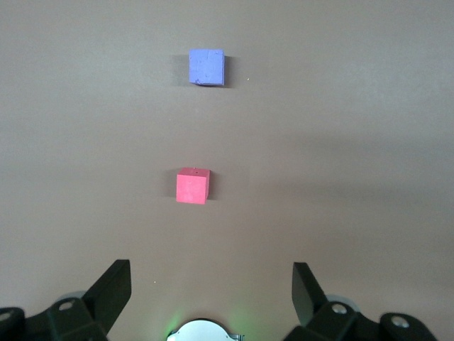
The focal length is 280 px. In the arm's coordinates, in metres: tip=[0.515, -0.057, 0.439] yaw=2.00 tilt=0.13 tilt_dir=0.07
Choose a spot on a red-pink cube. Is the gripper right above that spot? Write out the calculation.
Red-pink cube: at (193, 180)
Where the gripper would land: (233, 158)
Offset right in the image: about -0.082 m
Offset up in the image: about -0.036 m
Image right, in the arm's axes = (cos(yaw), sin(yaw)) = (cos(2.00), sin(2.00)) = (-0.416, 0.909)
Image up, in the arm's axes = (-sin(yaw), cos(yaw)) = (-0.909, -0.416)
Move = offset right * image right + offset up * image up = -0.082 * (-0.416, 0.909) + (-0.036) * (-0.909, -0.416) = (0.067, -0.060) m
New position = tip + move = (0.515, -0.057) + (0.067, -0.060) = (0.582, -0.117) m
Distance to move = sqrt(0.067^2 + (-0.060)^2) = 0.090 m
Lined up (within 0.02 m)? 0.090 >= 0.02, so no
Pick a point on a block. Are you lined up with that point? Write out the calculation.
Block: at (206, 62)
Where the gripper would land: (233, 158)
Offset right in the image: about -0.045 m
Offset up in the image: about 0.188 m
Image right, in the arm's axes = (cos(yaw), sin(yaw)) = (cos(2.00), sin(2.00)) = (-0.416, 0.909)
Image up, in the arm's axes = (-sin(yaw), cos(yaw)) = (-0.909, -0.416)
Move = offset right * image right + offset up * image up = -0.045 * (-0.416, 0.909) + 0.188 * (-0.909, -0.416) = (-0.152, -0.119) m
New position = tip + move = (0.515, -0.057) + (-0.152, -0.119) = (0.363, -0.176) m
Distance to move = sqrt((-0.152)^2 + (-0.119)^2) = 0.193 m
Lined up (within 0.02 m)? 0.193 >= 0.02, so no
